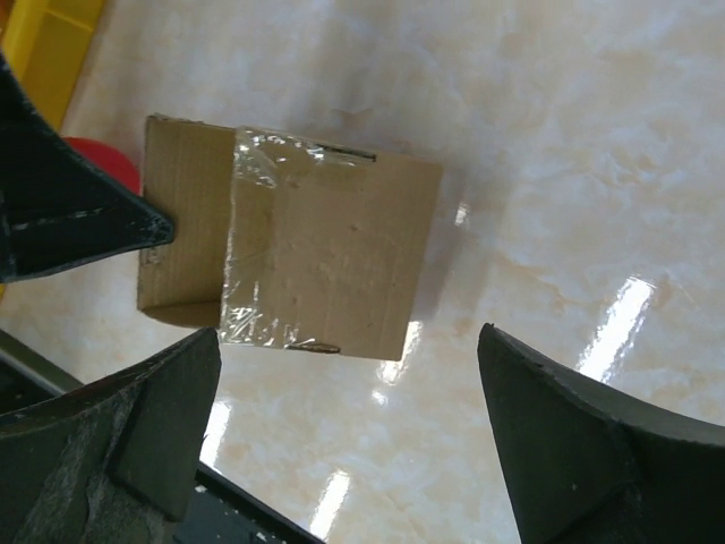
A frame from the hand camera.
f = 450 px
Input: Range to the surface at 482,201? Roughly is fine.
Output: 28 centimeters
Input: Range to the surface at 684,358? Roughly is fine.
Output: 25 centimeters
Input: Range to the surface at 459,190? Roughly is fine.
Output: 28 centimeters
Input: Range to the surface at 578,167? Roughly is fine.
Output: 26 centimeters
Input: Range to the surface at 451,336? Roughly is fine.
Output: 30 centimeters
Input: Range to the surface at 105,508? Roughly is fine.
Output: 8 centimeters
